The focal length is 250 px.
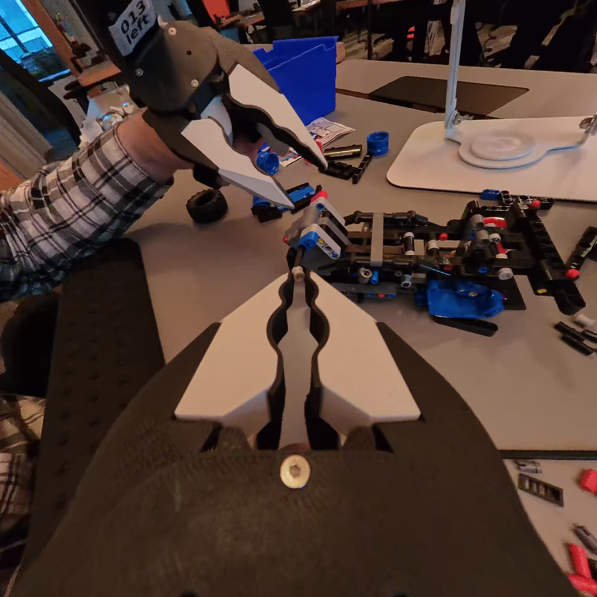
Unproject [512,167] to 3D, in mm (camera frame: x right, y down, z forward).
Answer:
(233, -143, 273)

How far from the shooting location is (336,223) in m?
0.196

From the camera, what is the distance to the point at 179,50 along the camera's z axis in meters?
0.190

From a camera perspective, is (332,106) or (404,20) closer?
(332,106)

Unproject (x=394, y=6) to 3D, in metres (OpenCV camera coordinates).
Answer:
(0.660, -2.005, 1.718)

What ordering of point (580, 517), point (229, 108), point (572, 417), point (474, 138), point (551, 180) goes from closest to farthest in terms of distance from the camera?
point (580, 517) → point (572, 417) → point (229, 108) → point (551, 180) → point (474, 138)

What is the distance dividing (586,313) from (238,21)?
16.518 ft

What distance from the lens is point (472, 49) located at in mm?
1659

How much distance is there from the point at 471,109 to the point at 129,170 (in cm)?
48.5

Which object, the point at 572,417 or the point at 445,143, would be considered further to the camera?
the point at 445,143

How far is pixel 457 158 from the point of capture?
312mm

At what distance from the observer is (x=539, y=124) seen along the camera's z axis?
0.310 metres

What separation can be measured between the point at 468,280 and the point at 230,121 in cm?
23.7

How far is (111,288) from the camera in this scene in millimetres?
289

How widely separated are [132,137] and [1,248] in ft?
0.679

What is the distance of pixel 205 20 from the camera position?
11.371 feet

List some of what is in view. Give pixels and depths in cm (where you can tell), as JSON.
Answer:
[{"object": "tabletop", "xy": [482, 379], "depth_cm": 16.7}, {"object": "small grey bushing", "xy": [299, 272]}, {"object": "lego chassis", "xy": [419, 255]}]

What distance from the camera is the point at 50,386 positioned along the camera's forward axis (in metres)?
0.221
